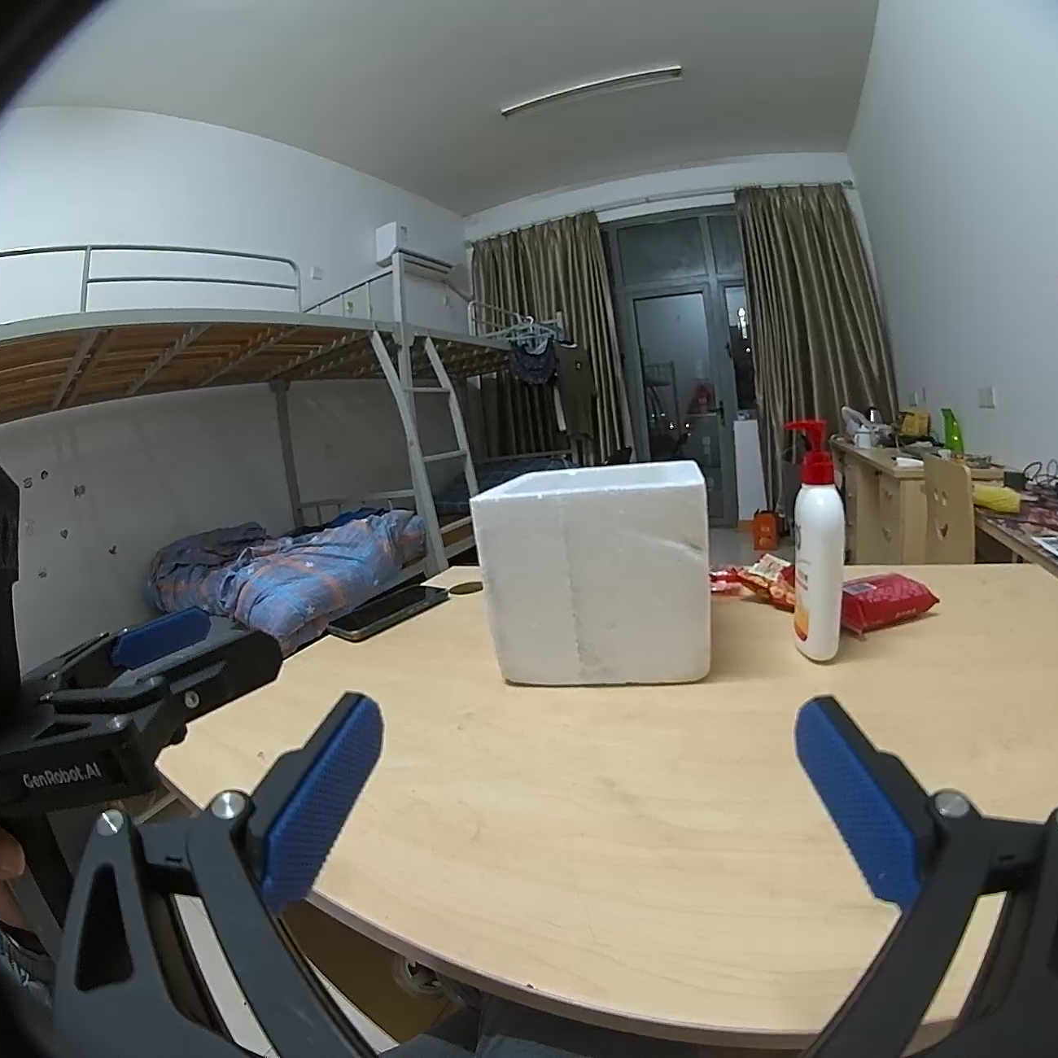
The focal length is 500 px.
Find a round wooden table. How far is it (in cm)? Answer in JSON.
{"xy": [669, 798], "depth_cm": 26.0}
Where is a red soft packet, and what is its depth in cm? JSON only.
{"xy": [889, 601], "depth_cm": 41.1}
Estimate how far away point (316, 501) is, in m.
2.34
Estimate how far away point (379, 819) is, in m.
0.25
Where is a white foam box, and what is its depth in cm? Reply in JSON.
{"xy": [596, 574], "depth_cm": 36.8}
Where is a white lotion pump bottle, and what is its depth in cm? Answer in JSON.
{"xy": [818, 554], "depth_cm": 36.1}
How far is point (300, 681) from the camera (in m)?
0.44
